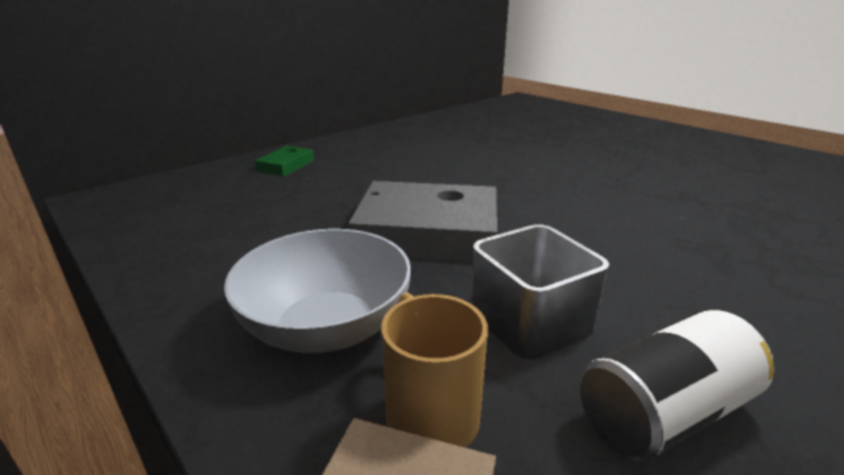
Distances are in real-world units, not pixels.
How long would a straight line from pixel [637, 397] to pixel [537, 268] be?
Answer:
about 0.21 metres
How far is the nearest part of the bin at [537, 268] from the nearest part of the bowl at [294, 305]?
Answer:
about 0.06 metres
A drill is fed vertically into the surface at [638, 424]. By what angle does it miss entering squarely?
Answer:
about 90 degrees
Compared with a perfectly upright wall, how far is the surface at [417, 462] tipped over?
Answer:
about 90 degrees
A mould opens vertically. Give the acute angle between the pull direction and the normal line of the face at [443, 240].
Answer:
about 90 degrees
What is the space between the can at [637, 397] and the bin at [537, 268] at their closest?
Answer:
about 0.06 metres
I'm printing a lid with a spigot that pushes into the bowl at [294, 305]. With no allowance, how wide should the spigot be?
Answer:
about 0.15 metres
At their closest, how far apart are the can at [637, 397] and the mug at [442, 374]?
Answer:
about 0.07 metres
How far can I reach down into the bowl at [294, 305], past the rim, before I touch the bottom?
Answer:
about 0.05 metres
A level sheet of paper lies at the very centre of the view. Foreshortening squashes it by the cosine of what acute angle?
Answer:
about 62 degrees
